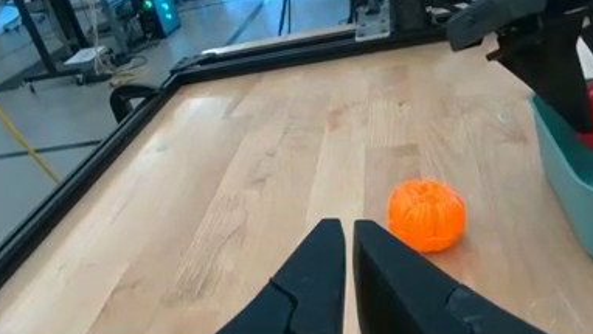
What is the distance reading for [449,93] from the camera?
0.550m

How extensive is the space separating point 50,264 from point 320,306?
1.435 feet

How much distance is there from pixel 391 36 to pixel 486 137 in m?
0.307

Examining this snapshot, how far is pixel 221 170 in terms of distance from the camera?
52.1 centimetres

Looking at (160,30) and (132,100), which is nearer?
(132,100)

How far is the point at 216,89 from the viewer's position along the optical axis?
29.50 inches

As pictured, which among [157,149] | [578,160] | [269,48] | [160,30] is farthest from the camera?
[160,30]

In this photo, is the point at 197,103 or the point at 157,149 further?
the point at 197,103

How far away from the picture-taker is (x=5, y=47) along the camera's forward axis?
5.275 metres

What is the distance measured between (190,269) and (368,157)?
0.192 metres

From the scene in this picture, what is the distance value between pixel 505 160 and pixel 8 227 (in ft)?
8.271

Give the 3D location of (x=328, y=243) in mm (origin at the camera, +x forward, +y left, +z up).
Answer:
(93, -6, -14)

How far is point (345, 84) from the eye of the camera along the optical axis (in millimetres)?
643

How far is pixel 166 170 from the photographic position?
1.804 feet

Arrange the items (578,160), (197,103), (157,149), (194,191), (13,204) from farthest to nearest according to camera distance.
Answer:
(13,204), (197,103), (157,149), (194,191), (578,160)

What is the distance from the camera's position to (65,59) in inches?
176.91

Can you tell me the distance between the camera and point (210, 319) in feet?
1.115

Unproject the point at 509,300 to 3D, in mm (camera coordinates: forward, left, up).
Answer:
(295, -126, -79)

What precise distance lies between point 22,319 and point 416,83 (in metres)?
0.464

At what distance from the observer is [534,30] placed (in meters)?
0.296

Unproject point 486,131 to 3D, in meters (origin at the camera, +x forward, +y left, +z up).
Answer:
(0.465, -0.177, 0.033)

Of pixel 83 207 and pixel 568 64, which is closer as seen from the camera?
pixel 568 64

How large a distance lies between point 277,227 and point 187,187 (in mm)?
138
